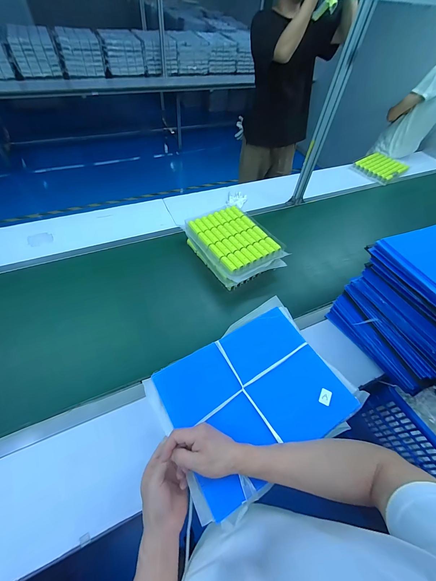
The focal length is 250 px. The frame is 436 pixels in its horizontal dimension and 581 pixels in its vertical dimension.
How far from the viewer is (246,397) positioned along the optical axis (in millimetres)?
506

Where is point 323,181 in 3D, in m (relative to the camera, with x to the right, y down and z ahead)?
(0.806, -0.833, 1.902)

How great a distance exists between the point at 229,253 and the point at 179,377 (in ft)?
1.839

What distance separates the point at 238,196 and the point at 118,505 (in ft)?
4.566

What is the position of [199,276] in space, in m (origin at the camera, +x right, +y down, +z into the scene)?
(-0.082, -0.061, 1.118)

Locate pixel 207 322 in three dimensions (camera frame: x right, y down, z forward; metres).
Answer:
(-0.047, 0.138, 1.085)

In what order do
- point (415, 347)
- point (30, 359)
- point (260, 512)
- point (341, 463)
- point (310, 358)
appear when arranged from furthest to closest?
point (30, 359) > point (415, 347) > point (310, 358) > point (260, 512) > point (341, 463)

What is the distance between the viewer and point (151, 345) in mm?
1047

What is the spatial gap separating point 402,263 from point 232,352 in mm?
486

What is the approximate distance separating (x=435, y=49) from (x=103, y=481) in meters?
2.941

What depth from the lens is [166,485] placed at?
0.404m

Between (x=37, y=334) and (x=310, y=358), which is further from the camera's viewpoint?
(x=37, y=334)

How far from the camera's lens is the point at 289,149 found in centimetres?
177.5

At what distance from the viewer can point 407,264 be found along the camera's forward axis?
2.031ft

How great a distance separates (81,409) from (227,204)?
1.136m

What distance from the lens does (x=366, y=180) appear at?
1651 mm

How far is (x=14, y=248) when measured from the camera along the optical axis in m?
1.058

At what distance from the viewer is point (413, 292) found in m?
0.627

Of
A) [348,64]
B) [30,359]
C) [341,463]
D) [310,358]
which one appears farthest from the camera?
[348,64]

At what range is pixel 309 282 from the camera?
104.4 cm

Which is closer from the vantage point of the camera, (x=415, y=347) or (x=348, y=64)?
(x=415, y=347)

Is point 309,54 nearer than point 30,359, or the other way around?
point 30,359

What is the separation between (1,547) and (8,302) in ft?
2.111
